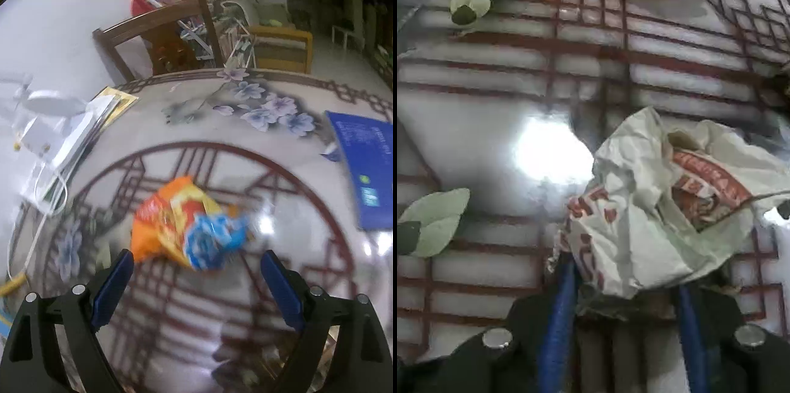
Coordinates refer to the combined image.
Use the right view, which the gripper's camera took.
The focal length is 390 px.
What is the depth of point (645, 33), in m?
0.24
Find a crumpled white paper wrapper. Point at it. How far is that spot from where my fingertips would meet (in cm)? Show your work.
Where the fingertips would meet: at (625, 266), depth ≈ 13.1 cm
Crumpled white paper wrapper: at (667, 205), depth ≈ 9.8 cm
Forward = object depth − fingertip depth = 9.8 − 13.1 = -3.3 cm
Right of the fingertips ≈ 1.1 cm
Down from the fingertips ≈ -2.4 cm
Total distance = √(forward² + right² + down²) = √((-3.3)² + 1.1² + (-2.4)²) = 4.2 cm
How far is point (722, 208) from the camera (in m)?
0.09
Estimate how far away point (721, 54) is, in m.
0.25
